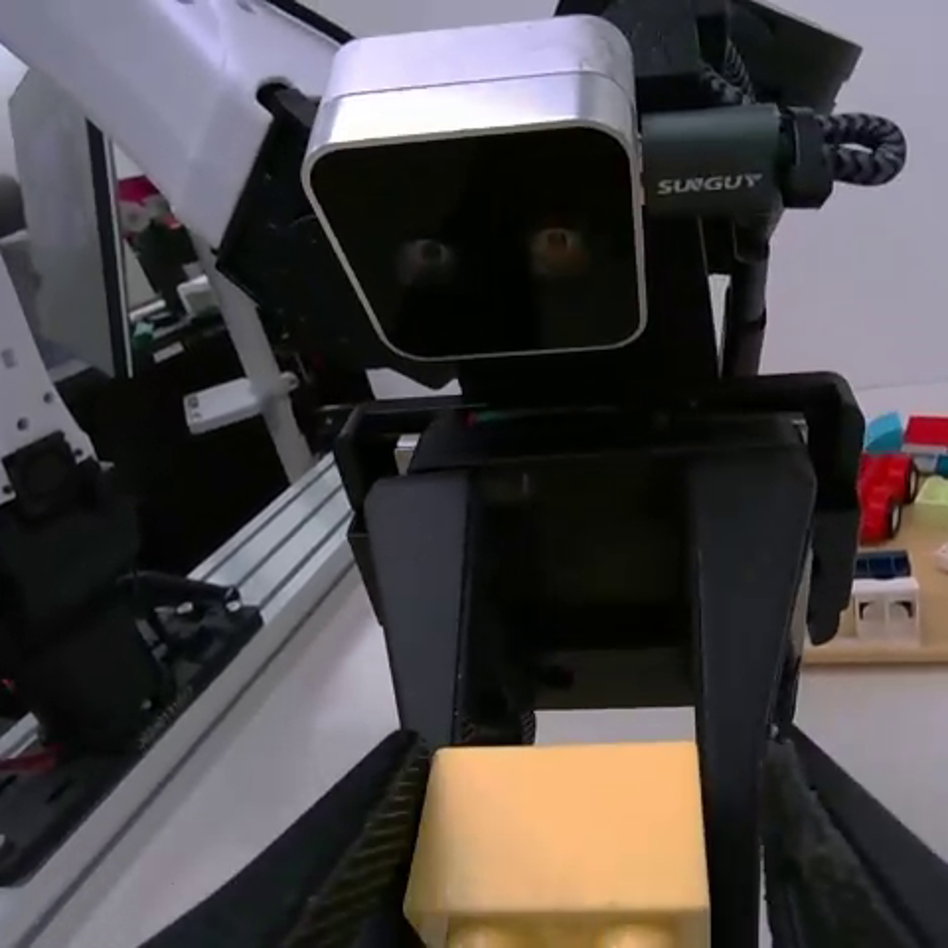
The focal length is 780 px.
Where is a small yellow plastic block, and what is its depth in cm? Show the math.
Pixel: (565, 848)
Edges: (417, 845), (704, 845)
Span in the image = 704 - 417 = 287 px
Actual span ≈ 3.1 cm
Depth = focal length * actual span / span in the image = 780 * 3.1 / 287 = 8.4 cm
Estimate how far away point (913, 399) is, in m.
0.692
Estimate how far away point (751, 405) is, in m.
0.146
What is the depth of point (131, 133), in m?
0.208
